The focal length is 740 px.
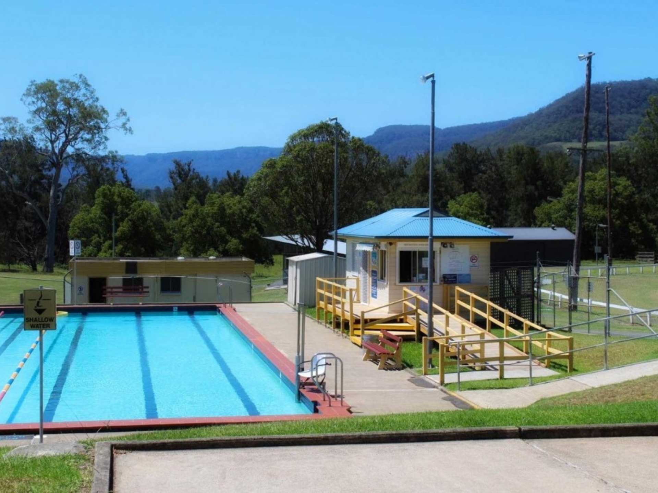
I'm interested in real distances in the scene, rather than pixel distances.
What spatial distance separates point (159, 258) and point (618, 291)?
21586 mm

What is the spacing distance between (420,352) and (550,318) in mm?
9651

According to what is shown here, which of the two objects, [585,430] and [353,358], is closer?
[585,430]

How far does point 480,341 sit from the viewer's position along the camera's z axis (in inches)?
597

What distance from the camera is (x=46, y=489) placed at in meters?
6.84

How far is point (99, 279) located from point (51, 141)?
28714mm

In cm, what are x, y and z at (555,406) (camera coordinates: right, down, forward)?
(358, 254, 1176)

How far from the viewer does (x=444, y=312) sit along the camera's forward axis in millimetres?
19277

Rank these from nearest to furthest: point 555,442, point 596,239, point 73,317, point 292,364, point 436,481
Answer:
point 436,481 → point 555,442 → point 292,364 → point 73,317 → point 596,239

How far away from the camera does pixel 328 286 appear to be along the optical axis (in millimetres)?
27813

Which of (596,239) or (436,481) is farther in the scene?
(596,239)

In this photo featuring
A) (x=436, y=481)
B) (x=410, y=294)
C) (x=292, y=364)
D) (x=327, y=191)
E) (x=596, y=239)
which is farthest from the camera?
(x=596, y=239)

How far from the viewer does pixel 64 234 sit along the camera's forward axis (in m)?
69.3

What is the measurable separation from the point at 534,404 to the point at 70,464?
7.75 meters

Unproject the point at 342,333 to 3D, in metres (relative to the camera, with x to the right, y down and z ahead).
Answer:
(0.39, 2.60, 22.17)

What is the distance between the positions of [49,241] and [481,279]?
4097 centimetres

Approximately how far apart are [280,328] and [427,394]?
398 inches

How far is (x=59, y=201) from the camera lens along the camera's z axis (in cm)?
5848

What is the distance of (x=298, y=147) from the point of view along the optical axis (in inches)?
1705

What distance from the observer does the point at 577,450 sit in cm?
884

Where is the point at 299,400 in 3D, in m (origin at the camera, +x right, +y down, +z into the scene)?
(-0.59, 3.09, 14.82)

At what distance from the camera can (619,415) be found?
1009cm
